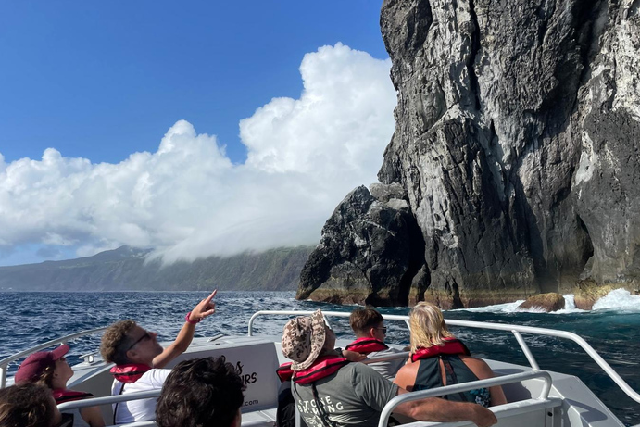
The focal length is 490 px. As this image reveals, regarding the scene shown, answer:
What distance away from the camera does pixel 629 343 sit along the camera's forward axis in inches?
545

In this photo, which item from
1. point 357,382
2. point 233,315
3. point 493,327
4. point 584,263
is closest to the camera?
point 357,382

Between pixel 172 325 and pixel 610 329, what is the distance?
16413mm

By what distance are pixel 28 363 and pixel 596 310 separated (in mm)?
28113

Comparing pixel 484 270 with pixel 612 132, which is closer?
pixel 612 132

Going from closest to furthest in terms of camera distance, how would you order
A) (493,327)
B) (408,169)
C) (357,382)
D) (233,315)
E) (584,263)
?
1. (357,382)
2. (493,327)
3. (233,315)
4. (584,263)
5. (408,169)

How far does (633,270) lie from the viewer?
26.8 m

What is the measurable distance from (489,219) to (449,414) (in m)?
33.4

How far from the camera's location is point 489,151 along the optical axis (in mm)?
35063

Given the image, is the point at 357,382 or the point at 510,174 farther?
the point at 510,174

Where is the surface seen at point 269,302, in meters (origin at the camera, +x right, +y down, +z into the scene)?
(-5.24, 9.31, 51.30)

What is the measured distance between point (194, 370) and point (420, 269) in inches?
1604

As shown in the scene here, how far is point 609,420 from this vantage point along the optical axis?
3.41 m

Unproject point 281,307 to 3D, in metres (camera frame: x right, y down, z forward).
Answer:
(-3.25, 7.88, 40.90)

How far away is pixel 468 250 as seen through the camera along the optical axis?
35435mm

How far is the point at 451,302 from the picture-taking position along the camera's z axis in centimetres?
3560

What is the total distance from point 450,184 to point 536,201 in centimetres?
579

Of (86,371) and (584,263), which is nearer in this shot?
(86,371)

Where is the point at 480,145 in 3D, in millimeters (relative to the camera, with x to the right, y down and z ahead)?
(11248, -4748, 34736)

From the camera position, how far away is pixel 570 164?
3218 centimetres

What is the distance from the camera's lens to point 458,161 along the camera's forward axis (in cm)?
3477

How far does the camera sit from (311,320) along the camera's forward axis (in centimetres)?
301

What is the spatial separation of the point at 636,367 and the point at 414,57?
110 feet
